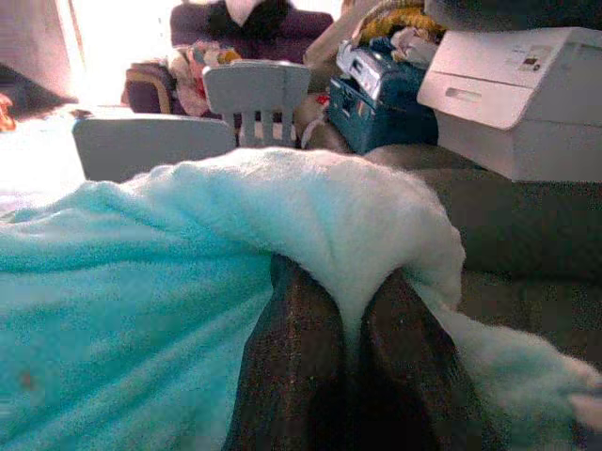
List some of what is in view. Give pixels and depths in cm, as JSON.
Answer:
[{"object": "fleece", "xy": [141, 311], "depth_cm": 8.6}]

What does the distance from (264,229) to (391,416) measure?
4.3 cm

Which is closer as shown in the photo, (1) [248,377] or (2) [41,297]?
(1) [248,377]

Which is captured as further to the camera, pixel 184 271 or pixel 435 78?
pixel 435 78

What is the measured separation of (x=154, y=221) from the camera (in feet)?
0.32

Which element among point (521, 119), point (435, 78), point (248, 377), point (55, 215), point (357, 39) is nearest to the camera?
point (248, 377)

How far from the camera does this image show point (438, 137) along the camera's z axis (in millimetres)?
1077

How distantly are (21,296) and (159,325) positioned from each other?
0.097 ft

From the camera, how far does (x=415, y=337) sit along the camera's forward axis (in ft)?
0.21

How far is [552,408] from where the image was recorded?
7.4 cm

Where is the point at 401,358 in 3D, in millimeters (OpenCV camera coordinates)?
(16, 21, 60)

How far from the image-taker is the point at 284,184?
85mm

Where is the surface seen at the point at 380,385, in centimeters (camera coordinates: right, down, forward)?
(1.3, 2.6, 6.1)

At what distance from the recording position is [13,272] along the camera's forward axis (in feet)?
0.29

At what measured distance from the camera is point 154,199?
103 millimetres

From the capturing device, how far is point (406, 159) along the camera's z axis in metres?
0.94

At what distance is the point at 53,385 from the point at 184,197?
0.05 m

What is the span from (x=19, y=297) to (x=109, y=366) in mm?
25
